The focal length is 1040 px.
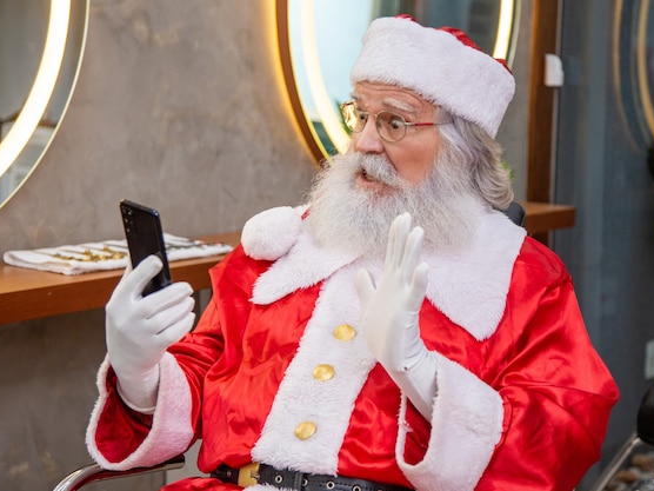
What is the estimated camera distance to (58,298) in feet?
6.57

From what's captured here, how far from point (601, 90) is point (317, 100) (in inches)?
47.7

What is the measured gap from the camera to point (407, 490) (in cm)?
170

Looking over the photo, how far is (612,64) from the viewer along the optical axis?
3.50m

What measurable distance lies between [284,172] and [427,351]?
1.35 meters

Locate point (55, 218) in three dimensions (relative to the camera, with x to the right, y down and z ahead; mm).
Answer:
(-614, -61, 2350)

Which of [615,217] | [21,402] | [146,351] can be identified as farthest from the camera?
[615,217]

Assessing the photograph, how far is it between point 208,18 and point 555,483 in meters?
1.49

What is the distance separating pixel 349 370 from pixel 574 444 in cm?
39

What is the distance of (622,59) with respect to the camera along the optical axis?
3472 mm

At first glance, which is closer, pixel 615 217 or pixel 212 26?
pixel 212 26

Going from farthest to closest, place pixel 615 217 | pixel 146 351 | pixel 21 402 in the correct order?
pixel 615 217 > pixel 21 402 > pixel 146 351

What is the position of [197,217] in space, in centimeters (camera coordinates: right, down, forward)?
(-33, -7, 266)

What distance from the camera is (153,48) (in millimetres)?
2498

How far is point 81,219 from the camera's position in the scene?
2403 millimetres

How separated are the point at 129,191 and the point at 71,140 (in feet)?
0.68

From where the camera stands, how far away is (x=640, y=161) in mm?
3490

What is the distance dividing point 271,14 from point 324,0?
0.50 ft

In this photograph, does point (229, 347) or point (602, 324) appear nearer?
point (229, 347)

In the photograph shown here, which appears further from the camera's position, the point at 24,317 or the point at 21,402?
the point at 21,402

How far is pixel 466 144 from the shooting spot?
1.90 m

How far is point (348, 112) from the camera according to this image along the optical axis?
1.95 m

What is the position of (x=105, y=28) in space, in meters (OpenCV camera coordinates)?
(-0.51, -0.50, 2.39)
